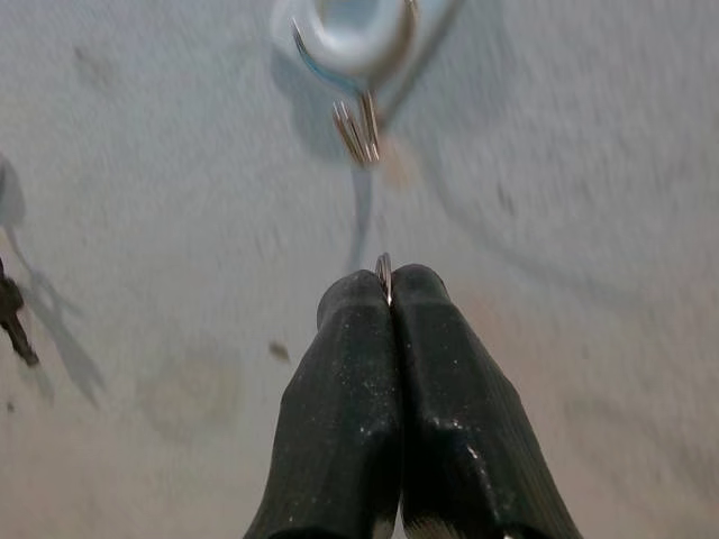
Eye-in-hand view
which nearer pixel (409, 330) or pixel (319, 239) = pixel (409, 330)
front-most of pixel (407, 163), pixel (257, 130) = pixel (407, 163)
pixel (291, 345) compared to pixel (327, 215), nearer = pixel (327, 215)
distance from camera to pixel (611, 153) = 10.2 cm
